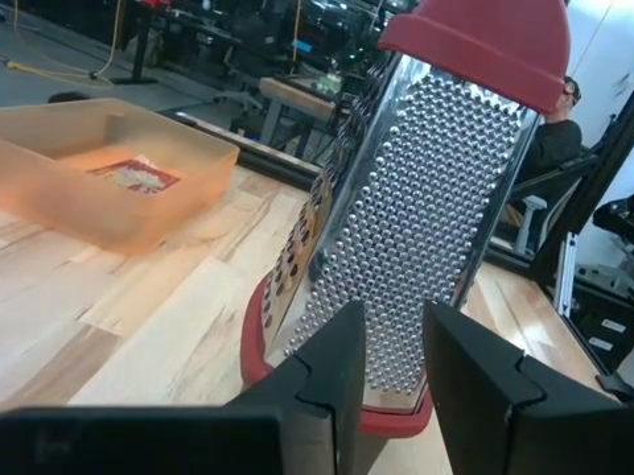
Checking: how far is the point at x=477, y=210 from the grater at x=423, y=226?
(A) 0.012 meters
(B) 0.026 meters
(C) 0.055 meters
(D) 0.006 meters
(B)
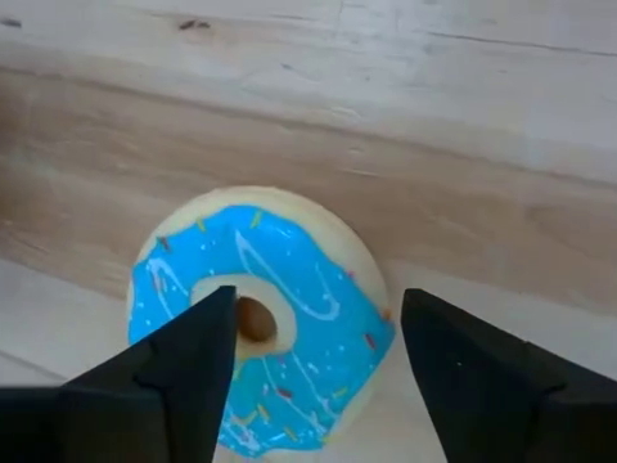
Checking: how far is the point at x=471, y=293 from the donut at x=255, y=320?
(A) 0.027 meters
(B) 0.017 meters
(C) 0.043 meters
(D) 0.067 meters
(D)
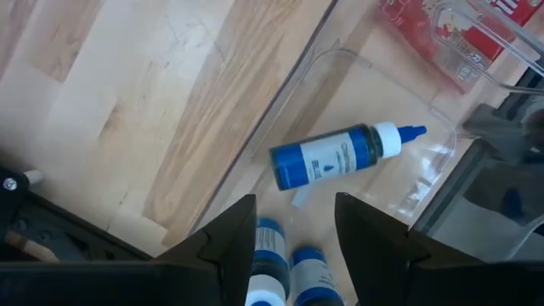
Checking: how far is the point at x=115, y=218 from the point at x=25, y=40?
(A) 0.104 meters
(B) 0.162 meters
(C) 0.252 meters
(B)
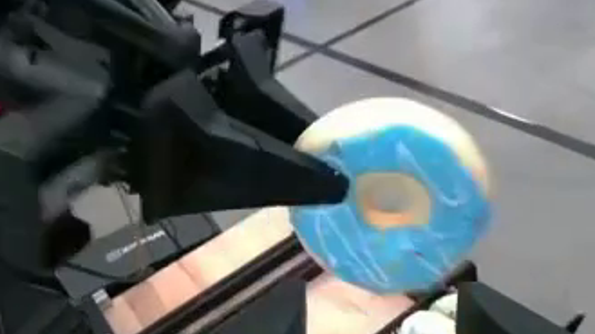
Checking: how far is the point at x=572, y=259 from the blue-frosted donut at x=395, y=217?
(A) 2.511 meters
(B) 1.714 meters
(B)
